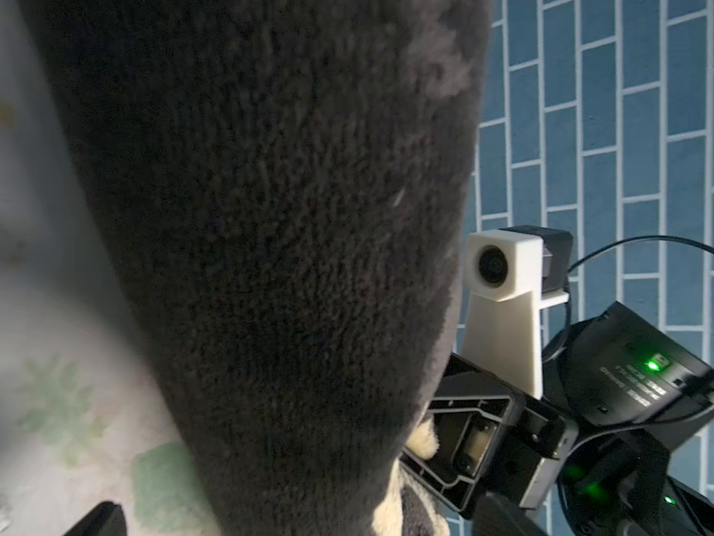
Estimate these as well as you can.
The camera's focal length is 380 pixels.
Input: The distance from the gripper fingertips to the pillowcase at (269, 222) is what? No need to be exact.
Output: Approximately 3 inches
